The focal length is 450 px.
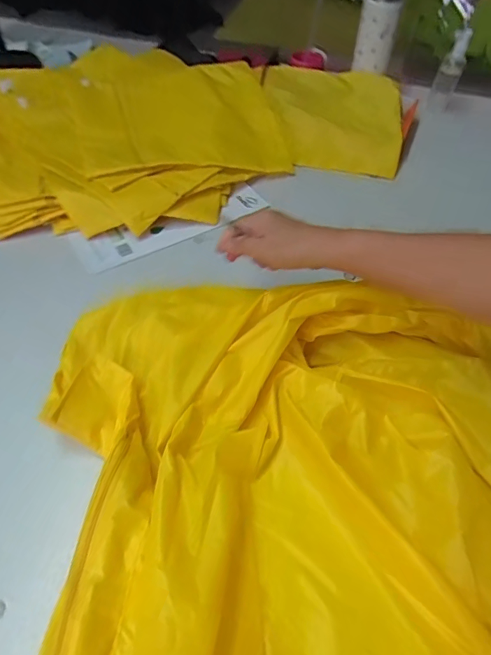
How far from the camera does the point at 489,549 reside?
0.373 m

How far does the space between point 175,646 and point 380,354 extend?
34.0cm

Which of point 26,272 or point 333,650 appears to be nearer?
point 333,650

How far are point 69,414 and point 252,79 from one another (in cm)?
66.9

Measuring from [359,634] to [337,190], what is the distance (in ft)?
2.079

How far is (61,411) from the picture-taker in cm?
43.3

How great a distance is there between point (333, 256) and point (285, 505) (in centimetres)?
24.4

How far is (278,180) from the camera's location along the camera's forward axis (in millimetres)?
746

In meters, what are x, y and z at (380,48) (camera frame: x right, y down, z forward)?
(0.246, -0.508, 0.843)

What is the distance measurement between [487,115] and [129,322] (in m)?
0.821

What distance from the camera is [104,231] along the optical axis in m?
0.657

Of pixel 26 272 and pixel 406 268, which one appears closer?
pixel 406 268

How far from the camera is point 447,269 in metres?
0.386

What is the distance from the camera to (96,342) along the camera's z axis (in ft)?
1.626

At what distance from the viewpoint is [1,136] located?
0.718m

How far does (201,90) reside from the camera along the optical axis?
792mm

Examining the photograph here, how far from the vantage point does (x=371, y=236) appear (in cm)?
42.3

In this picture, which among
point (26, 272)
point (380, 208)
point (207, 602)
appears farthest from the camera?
point (380, 208)

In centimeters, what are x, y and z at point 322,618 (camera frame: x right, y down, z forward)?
(6.5, 24.7, 36.7)

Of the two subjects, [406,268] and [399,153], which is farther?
[399,153]

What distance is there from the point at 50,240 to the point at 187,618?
0.536 metres

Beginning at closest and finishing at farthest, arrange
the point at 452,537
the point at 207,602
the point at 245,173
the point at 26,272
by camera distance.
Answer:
1. the point at 207,602
2. the point at 452,537
3. the point at 26,272
4. the point at 245,173

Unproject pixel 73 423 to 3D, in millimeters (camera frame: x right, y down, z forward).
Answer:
(-168, 94, 435)
